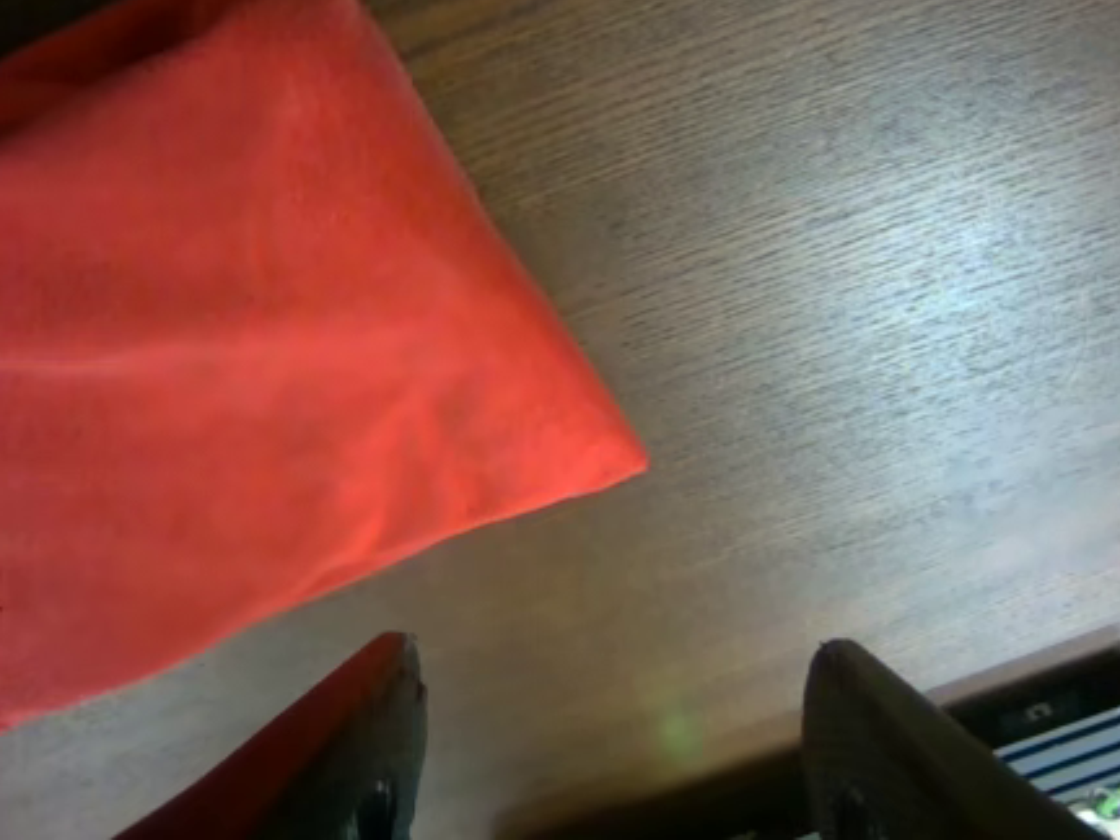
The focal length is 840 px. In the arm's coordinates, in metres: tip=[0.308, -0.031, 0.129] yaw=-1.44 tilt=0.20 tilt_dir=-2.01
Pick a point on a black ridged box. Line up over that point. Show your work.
Black ridged box: pixel (1074, 716)
Spot straight below the gripper: (530, 274)
Error right in the image ≈ 0.215 m
Error up in the image ≈ -0.222 m
Image right, in the arm's axes = (cos(yaw), sin(yaw)) = (cos(-1.44), sin(-1.44)) = (0.130, -0.991)
Image up, in the arm's axes = (-sin(yaw), cos(yaw)) = (0.991, 0.130)
Move = error right × image right + error up × image up = 0.215 × (0.130, -0.991) + (-0.222) × (0.991, 0.130) = (-0.192, -0.242) m
Target = tip + move = (0.308, -0.031) + (-0.192, -0.242) = (0.116, -0.273) m
Length of the move = √((-0.192)² + (-0.242)²) = 0.309 m
Lined up before moving (within 0.02 m)? 0.309 ≥ 0.02, so no
